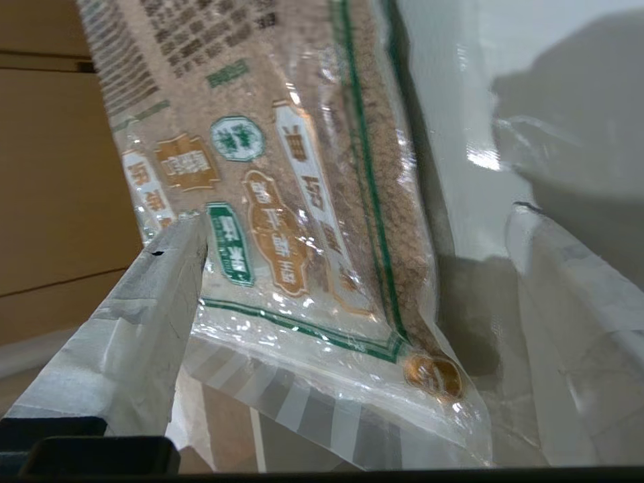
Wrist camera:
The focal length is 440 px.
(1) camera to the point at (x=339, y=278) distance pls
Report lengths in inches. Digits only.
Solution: 6.0
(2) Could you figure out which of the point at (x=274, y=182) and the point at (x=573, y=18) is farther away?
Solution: point at (x=274, y=182)
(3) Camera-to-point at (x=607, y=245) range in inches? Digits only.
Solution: 4.4
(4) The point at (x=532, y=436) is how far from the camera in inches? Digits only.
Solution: 5.6
